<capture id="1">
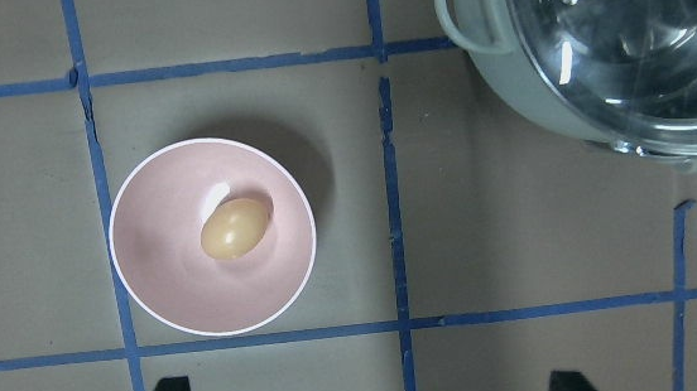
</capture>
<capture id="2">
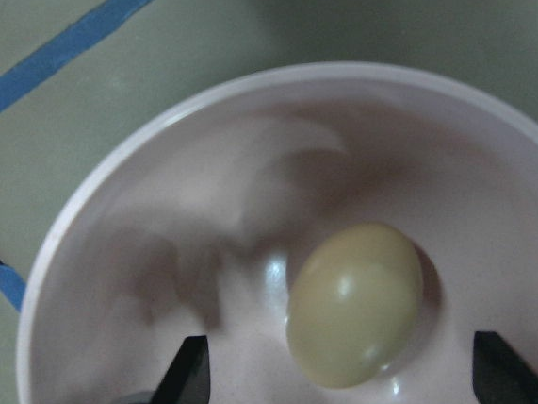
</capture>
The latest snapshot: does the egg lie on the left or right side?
right
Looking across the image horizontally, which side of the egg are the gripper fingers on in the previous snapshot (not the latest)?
right
